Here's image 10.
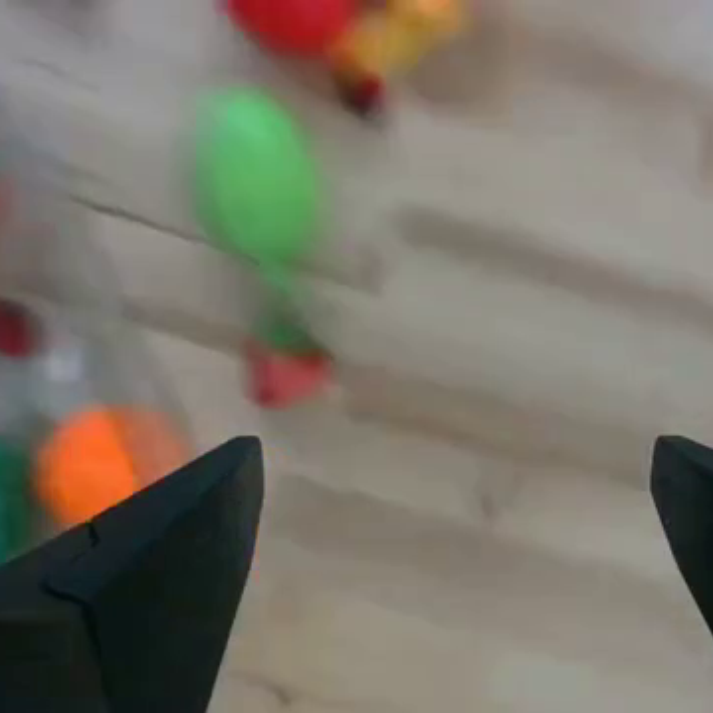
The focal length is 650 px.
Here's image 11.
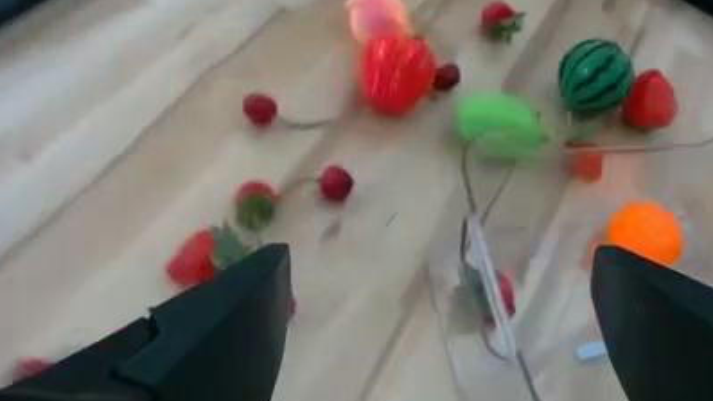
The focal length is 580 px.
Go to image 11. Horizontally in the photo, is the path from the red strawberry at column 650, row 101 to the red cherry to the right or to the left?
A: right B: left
B
